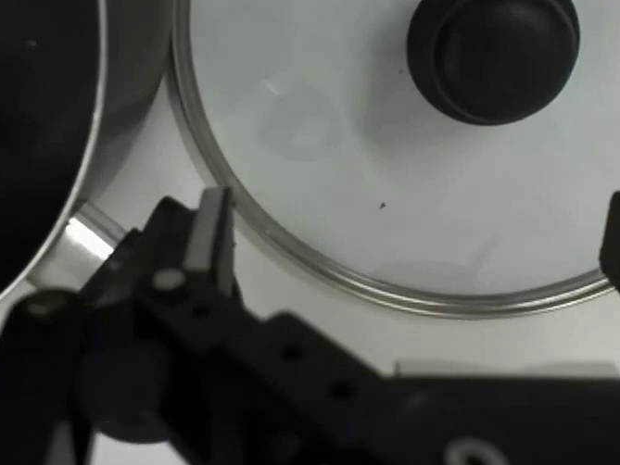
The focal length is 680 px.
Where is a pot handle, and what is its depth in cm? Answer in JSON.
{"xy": [79, 252], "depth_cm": 21.3}
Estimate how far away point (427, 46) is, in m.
0.229
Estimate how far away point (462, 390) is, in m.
0.094
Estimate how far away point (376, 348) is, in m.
0.322
